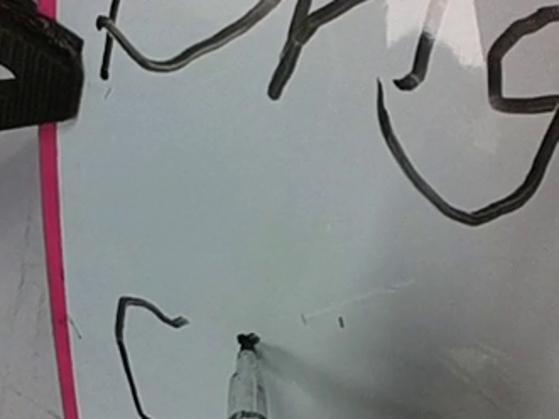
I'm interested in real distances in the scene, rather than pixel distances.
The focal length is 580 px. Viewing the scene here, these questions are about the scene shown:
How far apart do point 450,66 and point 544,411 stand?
0.075 metres

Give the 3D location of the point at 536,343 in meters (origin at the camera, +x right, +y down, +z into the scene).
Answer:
(0.053, 0.026, 0.109)

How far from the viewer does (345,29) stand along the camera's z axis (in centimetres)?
10.6

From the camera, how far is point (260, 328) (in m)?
0.134

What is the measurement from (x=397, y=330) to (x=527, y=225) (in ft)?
0.118

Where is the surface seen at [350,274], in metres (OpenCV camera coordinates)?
(0.015, 0.014, 0.121)

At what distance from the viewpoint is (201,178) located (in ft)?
0.420

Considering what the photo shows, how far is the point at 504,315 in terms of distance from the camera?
0.362 ft

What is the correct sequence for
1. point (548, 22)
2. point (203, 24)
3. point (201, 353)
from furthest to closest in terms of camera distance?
point (201, 353), point (203, 24), point (548, 22)

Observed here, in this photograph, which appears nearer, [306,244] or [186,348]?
[306,244]

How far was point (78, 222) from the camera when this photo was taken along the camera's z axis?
5.76 inches

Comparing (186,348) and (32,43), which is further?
(186,348)

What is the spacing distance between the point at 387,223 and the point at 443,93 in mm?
28

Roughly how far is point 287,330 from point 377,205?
3.8cm

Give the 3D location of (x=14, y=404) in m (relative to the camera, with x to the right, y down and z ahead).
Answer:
(-0.147, 0.106, 0.286)

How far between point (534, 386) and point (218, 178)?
82 millimetres

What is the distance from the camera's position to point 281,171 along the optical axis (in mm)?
120

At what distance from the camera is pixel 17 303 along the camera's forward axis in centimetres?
33.7

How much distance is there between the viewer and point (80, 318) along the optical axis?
15.8 centimetres

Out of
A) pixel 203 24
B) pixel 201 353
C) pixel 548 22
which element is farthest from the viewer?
pixel 201 353

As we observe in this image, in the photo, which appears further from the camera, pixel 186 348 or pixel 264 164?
pixel 186 348

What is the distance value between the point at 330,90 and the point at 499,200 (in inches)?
1.50

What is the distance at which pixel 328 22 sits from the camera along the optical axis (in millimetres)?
107
